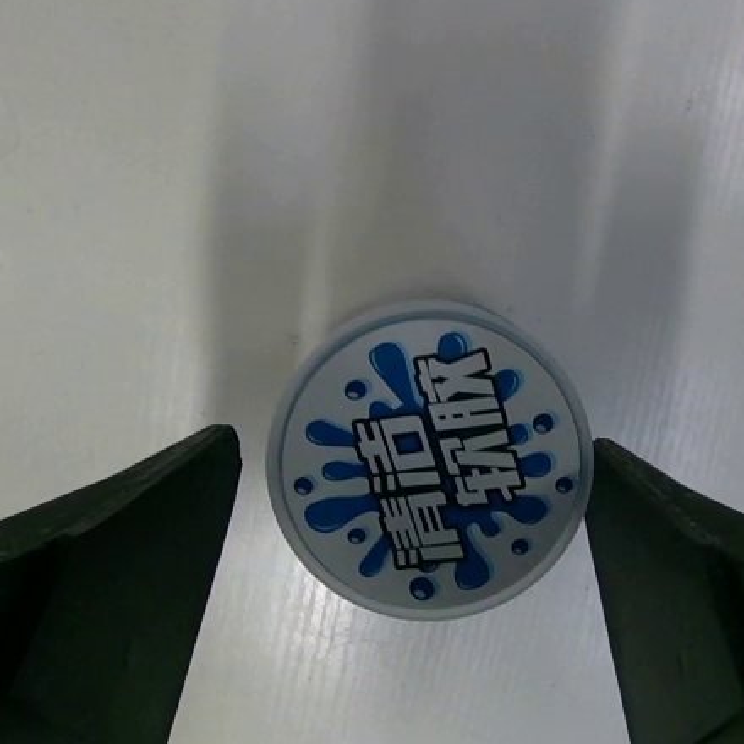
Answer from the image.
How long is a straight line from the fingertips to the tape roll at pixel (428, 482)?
16 millimeters
